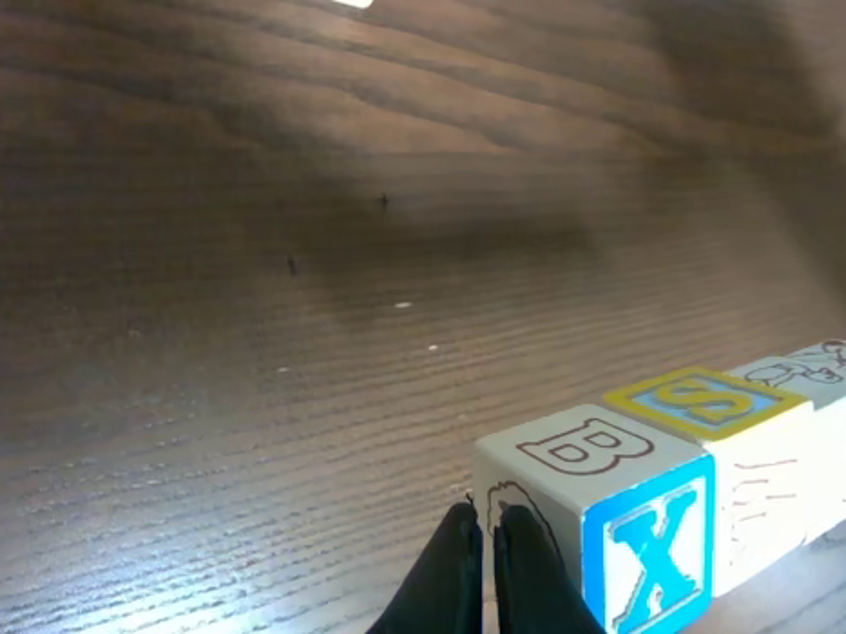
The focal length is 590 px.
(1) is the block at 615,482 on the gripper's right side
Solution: yes
